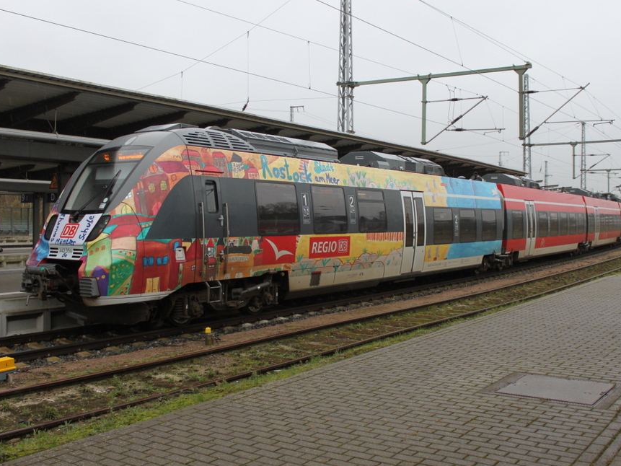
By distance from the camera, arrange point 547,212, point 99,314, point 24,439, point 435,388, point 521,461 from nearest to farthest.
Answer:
point 521,461, point 24,439, point 435,388, point 99,314, point 547,212

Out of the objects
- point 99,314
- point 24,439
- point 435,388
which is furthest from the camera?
point 99,314

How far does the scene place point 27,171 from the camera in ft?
69.2

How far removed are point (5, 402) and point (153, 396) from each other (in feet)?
5.10

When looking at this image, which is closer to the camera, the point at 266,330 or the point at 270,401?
the point at 270,401

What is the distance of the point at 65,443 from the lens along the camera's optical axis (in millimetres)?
4881

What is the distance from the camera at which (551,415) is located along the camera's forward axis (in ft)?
17.3

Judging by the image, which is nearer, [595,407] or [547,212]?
[595,407]

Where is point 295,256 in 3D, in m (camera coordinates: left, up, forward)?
(0.30, -0.47, 11.63)

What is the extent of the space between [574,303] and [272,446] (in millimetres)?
10040

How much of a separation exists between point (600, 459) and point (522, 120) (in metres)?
15.3

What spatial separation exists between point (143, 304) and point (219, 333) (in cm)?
156

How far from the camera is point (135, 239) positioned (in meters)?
9.01

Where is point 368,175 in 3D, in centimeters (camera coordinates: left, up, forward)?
(-140, 137, 1383)

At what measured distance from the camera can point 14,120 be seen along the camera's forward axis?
13.7 meters

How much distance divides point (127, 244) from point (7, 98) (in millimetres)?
5835

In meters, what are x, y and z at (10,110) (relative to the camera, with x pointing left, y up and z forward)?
(6.85, 2.81, 13.45)

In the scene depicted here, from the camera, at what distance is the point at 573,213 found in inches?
1118

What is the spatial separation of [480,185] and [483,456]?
626 inches

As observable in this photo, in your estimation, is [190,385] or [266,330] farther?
[266,330]

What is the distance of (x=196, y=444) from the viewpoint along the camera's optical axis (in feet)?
15.8

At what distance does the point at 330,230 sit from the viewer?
12454 mm

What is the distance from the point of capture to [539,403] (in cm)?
564
